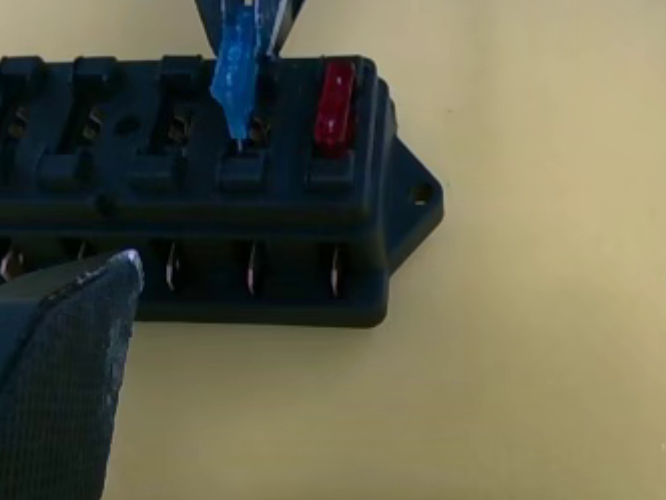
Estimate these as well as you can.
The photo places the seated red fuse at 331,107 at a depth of 14.0 centimeters.
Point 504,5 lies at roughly 19.7 centimeters from the camera.
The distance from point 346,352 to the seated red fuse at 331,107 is 4.7 centimeters.
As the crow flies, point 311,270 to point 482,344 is 3.5 centimeters.
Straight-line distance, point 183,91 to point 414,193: 5.1 centimeters.
